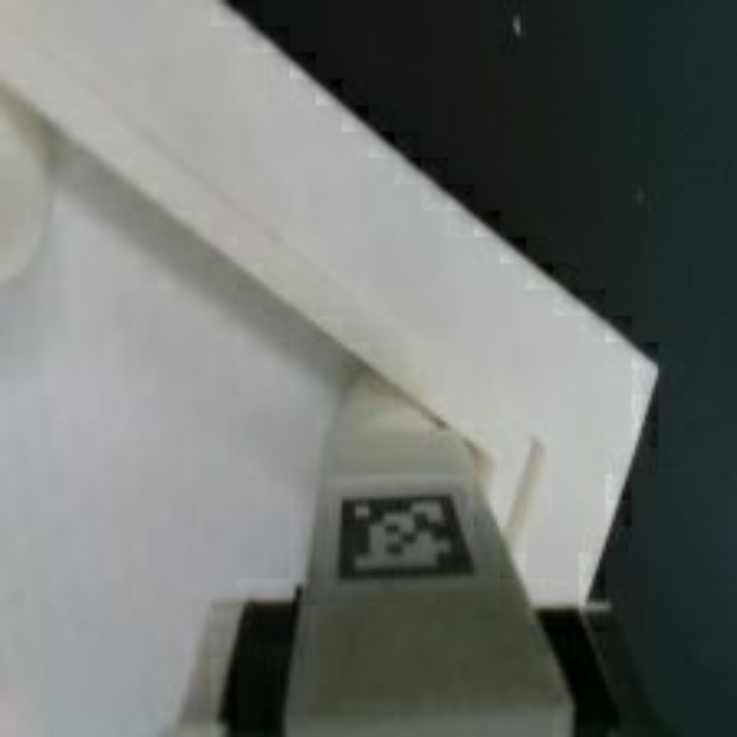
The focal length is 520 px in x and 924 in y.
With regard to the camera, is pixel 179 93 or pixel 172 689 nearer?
pixel 179 93

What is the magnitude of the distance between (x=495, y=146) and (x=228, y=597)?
10.6 cm

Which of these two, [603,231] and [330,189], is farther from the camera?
[603,231]

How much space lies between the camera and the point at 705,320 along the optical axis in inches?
5.88

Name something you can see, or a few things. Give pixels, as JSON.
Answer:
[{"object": "leg", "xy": [409, 544]}]

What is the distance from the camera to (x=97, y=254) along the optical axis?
0.459 feet

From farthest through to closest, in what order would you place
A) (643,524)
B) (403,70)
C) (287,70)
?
1. (643,524)
2. (403,70)
3. (287,70)

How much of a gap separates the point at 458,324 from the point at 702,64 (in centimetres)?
8.2

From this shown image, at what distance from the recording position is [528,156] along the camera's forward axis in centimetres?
14.1

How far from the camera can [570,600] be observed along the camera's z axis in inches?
5.12

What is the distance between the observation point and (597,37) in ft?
0.45

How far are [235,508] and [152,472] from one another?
2.4cm

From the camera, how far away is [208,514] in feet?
0.50

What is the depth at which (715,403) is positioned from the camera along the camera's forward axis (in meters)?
0.15

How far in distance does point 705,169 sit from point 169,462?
157 millimetres

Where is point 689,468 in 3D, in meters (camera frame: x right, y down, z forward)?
(0.094, 0.018, 0.156)

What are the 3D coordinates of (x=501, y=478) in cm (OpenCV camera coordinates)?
(3.1, 1.6, 12.5)

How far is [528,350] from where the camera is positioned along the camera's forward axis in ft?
0.39
